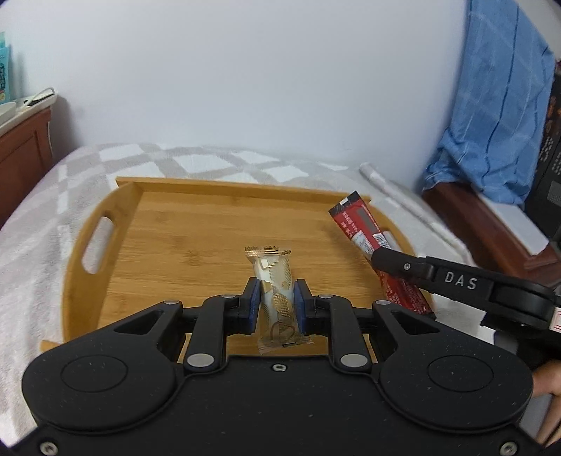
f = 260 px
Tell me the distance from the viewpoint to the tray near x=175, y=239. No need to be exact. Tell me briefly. About 272 millimeters.
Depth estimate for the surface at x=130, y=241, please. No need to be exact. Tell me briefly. Somewhere near 253 millimeters.
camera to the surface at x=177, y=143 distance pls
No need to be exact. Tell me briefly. Approximately 537 millimeters.
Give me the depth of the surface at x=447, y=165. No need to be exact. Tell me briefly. Roughly 559 millimeters.
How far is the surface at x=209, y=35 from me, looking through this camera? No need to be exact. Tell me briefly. Its depth is about 401 millimeters.
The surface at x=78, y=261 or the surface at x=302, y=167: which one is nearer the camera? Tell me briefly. The surface at x=78, y=261 sits closer.
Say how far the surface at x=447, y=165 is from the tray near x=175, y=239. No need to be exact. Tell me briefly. 634 millimeters
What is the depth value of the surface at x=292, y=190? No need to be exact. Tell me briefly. About 366 millimeters from the camera.
